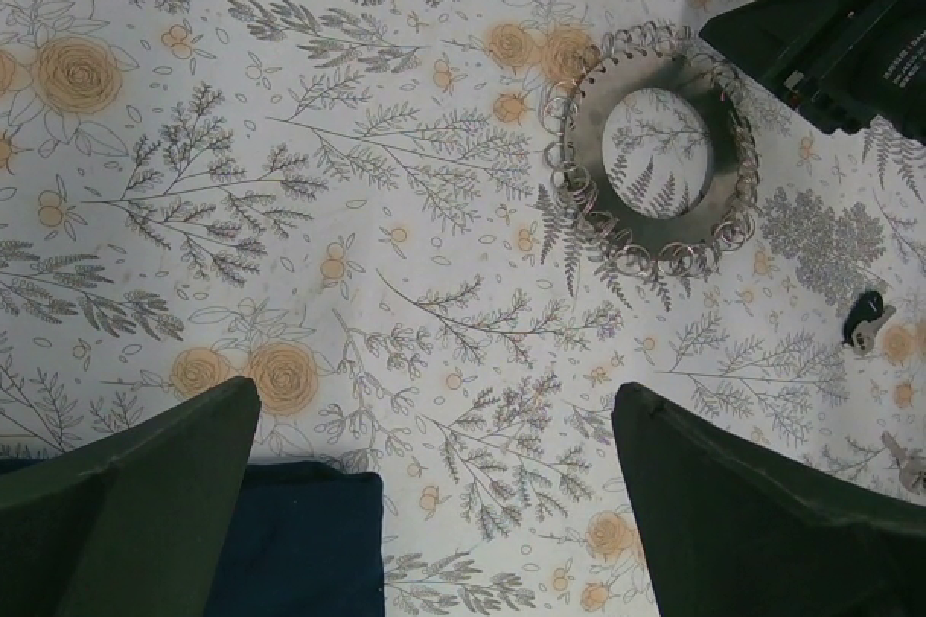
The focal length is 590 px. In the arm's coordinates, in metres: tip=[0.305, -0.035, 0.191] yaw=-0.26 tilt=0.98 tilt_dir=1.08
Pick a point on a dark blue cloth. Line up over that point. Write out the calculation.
Dark blue cloth: pixel (294, 608)
Where the gripper would land: (327, 374)
Offset right in the picture ≈ -0.019 m
Offset up in the picture ≈ -0.111 m
Picture right, in the arm's axes = (cos(yaw), sin(yaw)) = (cos(-0.26), sin(-0.26)) = (0.966, -0.257)
Picture up, in the arm's axes = (-sin(yaw), cos(yaw)) = (0.257, 0.966)
Move = offset right × picture right + offset up × picture up = -0.019 × (0.966, -0.257) + (-0.111) × (0.257, 0.966) = (-0.047, -0.102) m
Goal = tip + move = (0.305, -0.035) + (-0.047, -0.102) = (0.258, -0.137) m
Distance to move = √((-0.047)² + (-0.102)²) = 0.112 m
Lined up already (within 0.02 m)? 0.112 ≥ 0.02, so no
